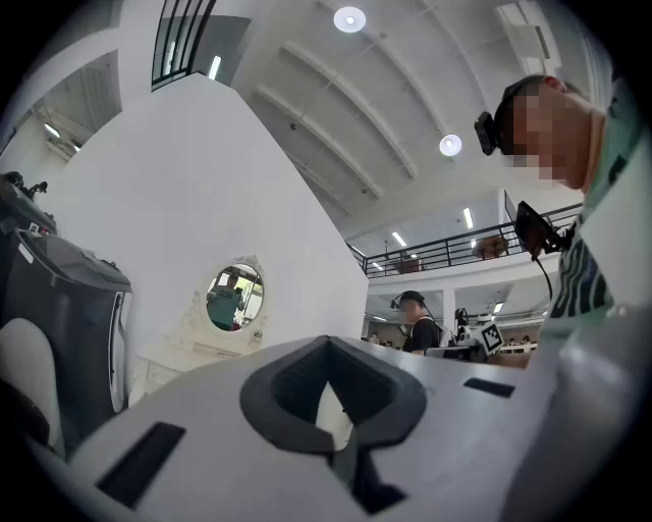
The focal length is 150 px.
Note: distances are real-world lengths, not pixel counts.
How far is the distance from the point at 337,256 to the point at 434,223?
4.880 metres

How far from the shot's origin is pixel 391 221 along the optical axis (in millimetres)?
5021

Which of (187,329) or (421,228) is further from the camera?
(421,228)

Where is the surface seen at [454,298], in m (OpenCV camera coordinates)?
(2.677, 0.743, 2.592)

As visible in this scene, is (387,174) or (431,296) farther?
(387,174)

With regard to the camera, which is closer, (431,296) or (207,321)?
(207,321)

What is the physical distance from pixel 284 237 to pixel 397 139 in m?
4.749

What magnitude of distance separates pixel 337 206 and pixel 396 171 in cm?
258.9

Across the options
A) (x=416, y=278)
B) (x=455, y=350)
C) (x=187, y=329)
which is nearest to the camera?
(x=455, y=350)

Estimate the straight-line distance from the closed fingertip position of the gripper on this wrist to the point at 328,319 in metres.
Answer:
1.708

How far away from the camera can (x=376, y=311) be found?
5.968 m

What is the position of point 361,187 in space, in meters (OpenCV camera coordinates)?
(1.306, -2.752, 5.216)

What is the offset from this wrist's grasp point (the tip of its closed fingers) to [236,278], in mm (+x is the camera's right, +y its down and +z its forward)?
(-754, 86, 1082)

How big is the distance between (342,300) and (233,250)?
1359 mm

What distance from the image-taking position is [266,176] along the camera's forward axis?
4.946ft

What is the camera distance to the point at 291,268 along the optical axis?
4.997 ft

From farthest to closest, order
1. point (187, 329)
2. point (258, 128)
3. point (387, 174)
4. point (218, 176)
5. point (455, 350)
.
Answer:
point (387, 174), point (258, 128), point (218, 176), point (187, 329), point (455, 350)

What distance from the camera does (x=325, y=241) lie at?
190.0cm

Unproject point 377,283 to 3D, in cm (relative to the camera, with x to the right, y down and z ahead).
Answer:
(147.6, 61.4, 421.2)

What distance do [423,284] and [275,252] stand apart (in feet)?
10.872

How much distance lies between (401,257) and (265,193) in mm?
3845

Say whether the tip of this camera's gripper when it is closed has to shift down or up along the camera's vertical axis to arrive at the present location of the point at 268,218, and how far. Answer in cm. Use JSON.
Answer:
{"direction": "up", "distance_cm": 48.8}

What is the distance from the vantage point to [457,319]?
2.381m

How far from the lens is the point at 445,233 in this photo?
4914 mm

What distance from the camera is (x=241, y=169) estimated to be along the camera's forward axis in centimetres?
133.5

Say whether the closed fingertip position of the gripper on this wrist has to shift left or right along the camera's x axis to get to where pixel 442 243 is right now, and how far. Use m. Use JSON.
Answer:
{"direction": "right", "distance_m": 3.023}

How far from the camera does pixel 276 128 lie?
3.835 meters
